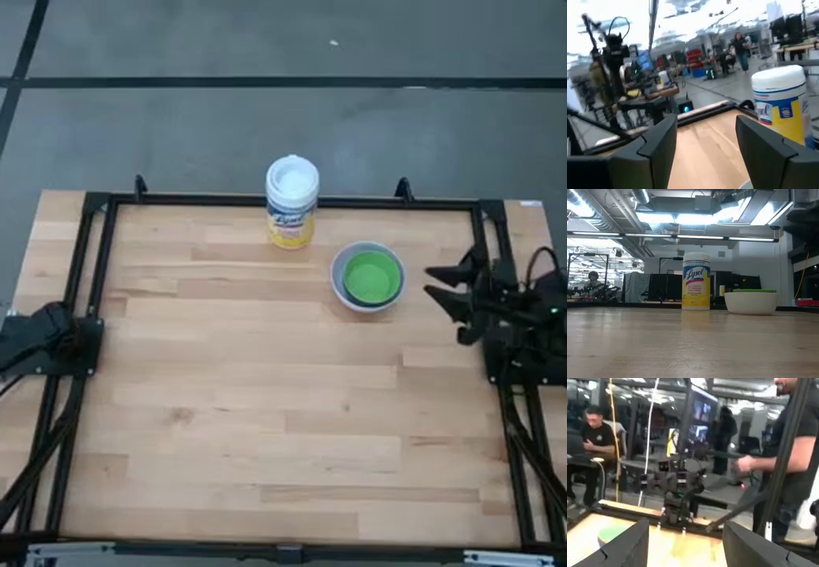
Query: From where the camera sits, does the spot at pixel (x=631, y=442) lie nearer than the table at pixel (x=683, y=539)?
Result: Nope.
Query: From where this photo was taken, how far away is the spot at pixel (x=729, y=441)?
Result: ~3.53 m.
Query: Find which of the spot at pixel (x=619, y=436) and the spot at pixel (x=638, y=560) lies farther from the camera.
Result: The spot at pixel (x=619, y=436).
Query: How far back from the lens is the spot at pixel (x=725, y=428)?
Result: ~3.50 m.
